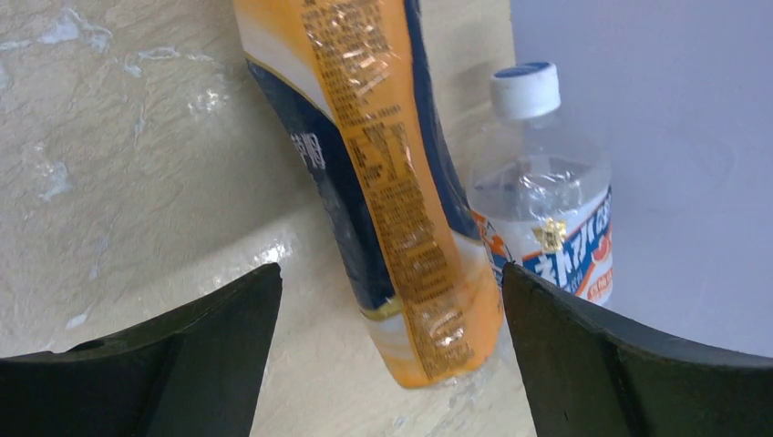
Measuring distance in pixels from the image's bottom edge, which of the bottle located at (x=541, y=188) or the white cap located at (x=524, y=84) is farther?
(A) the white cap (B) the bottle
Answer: (A)
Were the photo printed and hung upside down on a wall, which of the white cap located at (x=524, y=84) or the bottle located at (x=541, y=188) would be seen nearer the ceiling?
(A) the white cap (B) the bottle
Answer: (B)
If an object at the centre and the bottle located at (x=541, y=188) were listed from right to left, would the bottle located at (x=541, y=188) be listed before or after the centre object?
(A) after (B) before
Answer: (B)
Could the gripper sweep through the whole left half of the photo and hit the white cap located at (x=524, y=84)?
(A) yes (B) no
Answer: (B)
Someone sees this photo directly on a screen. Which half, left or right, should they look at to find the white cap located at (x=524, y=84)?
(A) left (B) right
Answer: (B)
